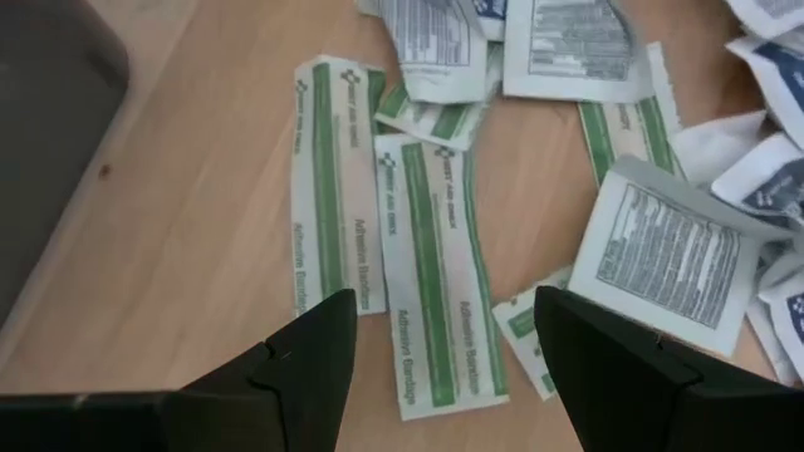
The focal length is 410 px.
Which is horizontally closer to the right edge of the image, the green-striped packet near <630, 129> or the green-and-white packet near <447, 359>?
A: the green-striped packet
B: the green-and-white packet
A
Someone behind the camera has a finger on the green-and-white packet near <447, 359>. Should I tell them to slide it right or left to reach the green-striped packet near <630, 129>?
A: left
B: right
B
